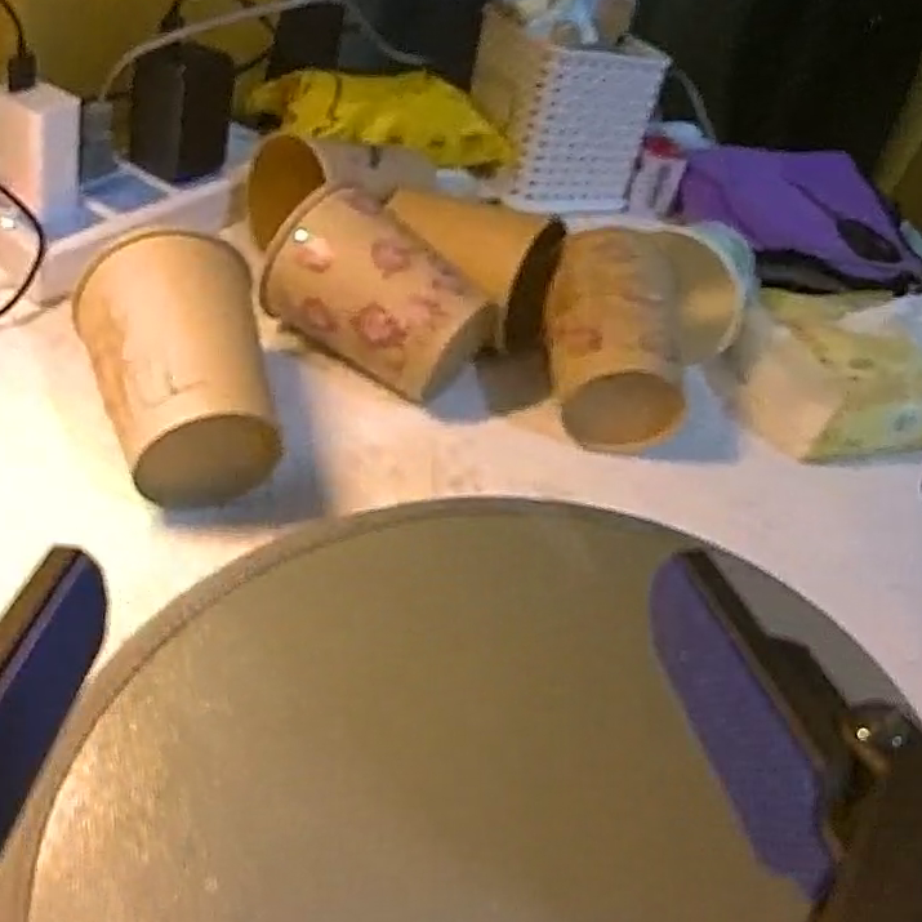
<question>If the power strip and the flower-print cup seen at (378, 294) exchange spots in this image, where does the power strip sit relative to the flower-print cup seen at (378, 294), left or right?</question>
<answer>right</answer>
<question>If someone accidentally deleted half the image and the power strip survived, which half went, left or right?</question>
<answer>right</answer>
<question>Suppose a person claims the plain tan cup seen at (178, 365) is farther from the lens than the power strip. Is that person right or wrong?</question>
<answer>wrong</answer>
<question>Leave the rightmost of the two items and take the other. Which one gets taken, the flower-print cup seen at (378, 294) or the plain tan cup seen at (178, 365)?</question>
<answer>the plain tan cup</answer>
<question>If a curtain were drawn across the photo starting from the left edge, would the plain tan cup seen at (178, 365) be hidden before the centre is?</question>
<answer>yes</answer>
